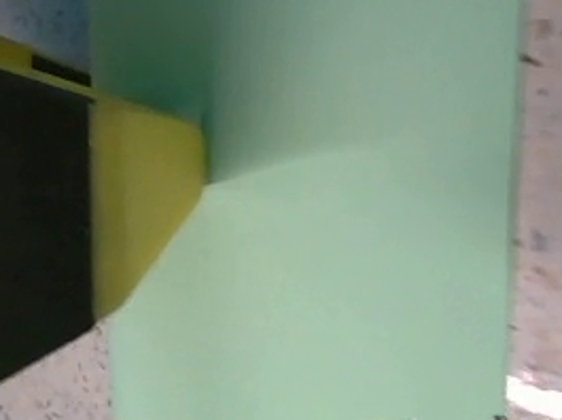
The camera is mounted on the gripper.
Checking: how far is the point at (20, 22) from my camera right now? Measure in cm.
About 23 cm from the camera.

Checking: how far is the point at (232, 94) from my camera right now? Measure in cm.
About 17 cm from the camera.

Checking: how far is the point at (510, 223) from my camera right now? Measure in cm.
About 13 cm from the camera.

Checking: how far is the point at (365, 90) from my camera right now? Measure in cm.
About 15 cm from the camera.

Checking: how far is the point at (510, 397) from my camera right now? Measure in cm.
About 14 cm from the camera.

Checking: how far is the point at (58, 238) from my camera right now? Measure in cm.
About 13 cm from the camera.

